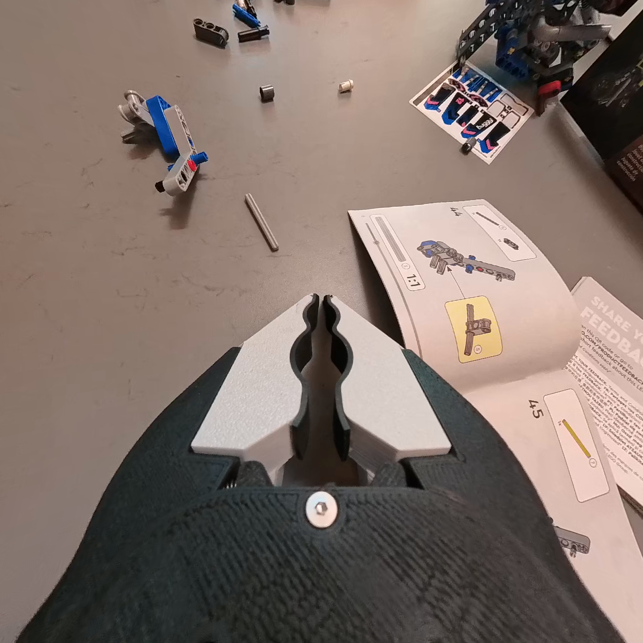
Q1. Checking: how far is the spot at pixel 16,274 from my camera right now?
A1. 5.3in

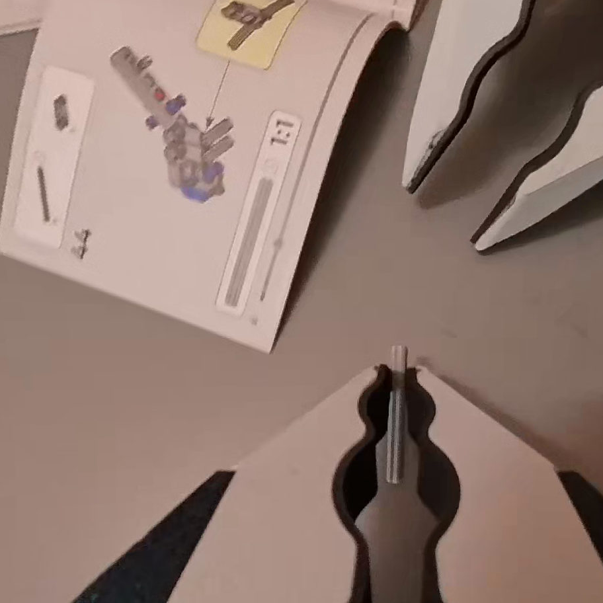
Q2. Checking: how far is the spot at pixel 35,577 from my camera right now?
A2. 6.5in

